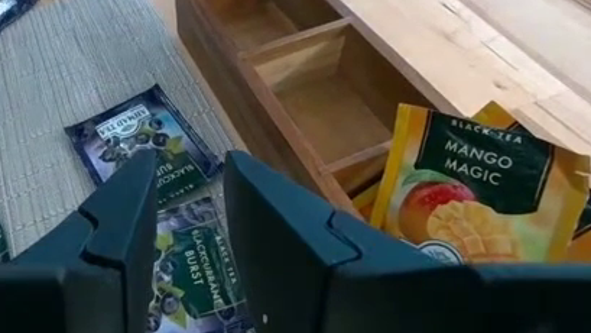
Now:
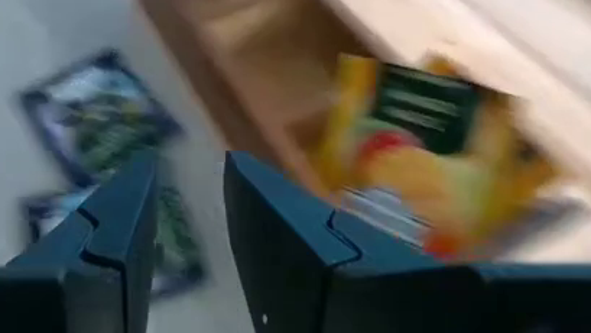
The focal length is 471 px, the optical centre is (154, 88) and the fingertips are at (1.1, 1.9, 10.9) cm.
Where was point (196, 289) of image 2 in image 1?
out of view
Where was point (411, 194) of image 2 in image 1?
[466, 249]
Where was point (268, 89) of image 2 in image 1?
[314, 133]
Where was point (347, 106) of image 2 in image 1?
[400, 153]
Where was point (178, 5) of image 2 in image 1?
[222, 46]
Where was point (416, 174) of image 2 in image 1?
[472, 228]
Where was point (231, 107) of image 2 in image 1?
[277, 152]
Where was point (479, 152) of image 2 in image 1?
[538, 208]
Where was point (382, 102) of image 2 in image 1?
[435, 150]
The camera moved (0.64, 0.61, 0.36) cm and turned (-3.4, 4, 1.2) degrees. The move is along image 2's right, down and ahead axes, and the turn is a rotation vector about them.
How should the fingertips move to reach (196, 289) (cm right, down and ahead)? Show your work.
Same point in image 1: out of view, so can't triangulate
Depth ≈ 20.5 cm
Right of the camera = (x - centre x) * depth / focal length = (196 - 154) * 20.5 / 471 = 1.8 cm
Down from the camera = (y - centre y) * depth / focal length = (289 - 88) * 20.5 / 471 = 8.7 cm
Offset = (right, down, depth) - fingertips = (1.8, 8.7, 20.5) - (1.1, 1.9, 10.9) = (0.7, 6.8, 9.6) cm
Between the fingers? no
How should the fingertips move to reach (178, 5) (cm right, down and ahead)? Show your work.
Same point in image 1: (222, 46)
Lens distortion: small
Corrected for the turn = (222, 46) rotated by (3.4, -4, -1.2) degrees = (188, 17)
Parallax in y = 17 - 5 = 12 px
Pixels from centre = 17 - 88 = -71 px
Depth = (focal length * move down - pixels from centre * move ahead) / parallax = (471 * 0.61 - (-71) * 0.36) / 12 = (287.31 - (-25.56)) / 12 = 312.87 / 12 = 26.1 cm
Right of the camera = (x - centre x) * depth / focal length = (178 - 154) * 26.1 / 471 = 1.3 cm
Down from the camera = (y - centre y) * depth / focal length = (5 - 88) * 26.1 / 471 = -4.6 cm
Offset = (right, down, depth) - fingertips = (1.3, -4.6, 26.1) - (1.1, 1.9, 10.9) = (0.2, -6.5, 15.2) cm
Between the fingers? no
